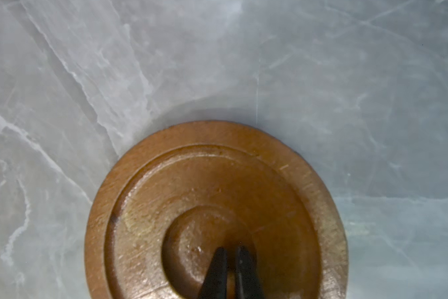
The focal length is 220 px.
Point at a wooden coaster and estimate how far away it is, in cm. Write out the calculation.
Position in the image: (210, 185)
Edge pixels: (87, 228), (343, 228)
Span in pixels = 343 − 87 = 256 px
Physical span ≈ 10.8 cm
Distance from the camera = focal length × physical span / span in pixels = 220 × 10.8 / 256 = 9.3 cm
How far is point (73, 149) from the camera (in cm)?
10.8
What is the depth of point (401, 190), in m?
0.093
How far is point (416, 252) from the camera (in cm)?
9.3
